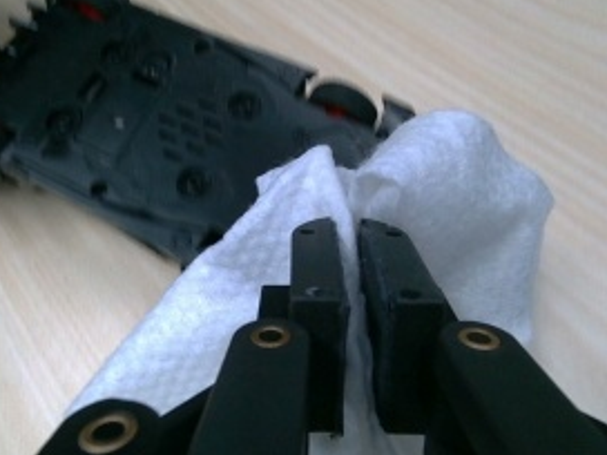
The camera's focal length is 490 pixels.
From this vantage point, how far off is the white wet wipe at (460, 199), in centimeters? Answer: 10.0 centimeters.
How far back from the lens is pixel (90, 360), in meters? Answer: 0.138 meters.
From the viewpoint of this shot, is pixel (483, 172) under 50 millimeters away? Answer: No.
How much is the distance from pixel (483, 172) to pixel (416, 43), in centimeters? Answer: 10.7 centimeters.
